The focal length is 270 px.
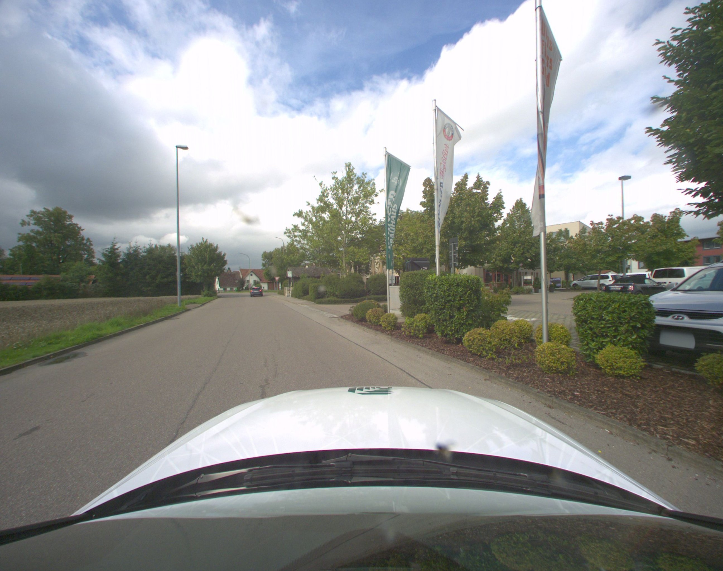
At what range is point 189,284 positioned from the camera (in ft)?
150

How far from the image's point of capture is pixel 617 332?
157 inches

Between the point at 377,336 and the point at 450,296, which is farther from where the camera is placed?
the point at 377,336

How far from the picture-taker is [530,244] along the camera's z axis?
24.8 m

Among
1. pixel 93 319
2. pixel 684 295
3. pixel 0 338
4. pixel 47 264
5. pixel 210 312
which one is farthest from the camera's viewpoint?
pixel 47 264

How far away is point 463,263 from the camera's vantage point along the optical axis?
47.8 ft

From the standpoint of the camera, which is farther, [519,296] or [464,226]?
[519,296]

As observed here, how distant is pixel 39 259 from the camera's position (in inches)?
2368

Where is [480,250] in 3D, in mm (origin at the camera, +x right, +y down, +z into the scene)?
(5783, -1659, 13737)

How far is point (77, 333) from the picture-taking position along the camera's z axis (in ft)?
29.3

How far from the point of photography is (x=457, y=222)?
13.1m

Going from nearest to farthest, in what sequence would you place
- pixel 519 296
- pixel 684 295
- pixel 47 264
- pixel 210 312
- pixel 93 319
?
pixel 684 295 → pixel 93 319 → pixel 210 312 → pixel 519 296 → pixel 47 264

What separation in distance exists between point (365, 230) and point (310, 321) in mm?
18088

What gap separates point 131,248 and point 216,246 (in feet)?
38.5

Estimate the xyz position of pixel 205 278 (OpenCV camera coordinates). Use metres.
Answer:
(-26.22, -0.92, 44.02)

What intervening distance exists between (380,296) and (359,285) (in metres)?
1.90

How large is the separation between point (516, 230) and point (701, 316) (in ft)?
80.3

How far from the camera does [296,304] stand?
22524mm

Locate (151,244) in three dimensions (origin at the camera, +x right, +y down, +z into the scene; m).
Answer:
(-34.70, -6.29, 43.69)

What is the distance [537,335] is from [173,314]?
1948 cm

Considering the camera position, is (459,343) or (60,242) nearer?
(459,343)

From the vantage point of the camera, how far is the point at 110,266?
40194mm

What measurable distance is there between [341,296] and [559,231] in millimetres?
24864
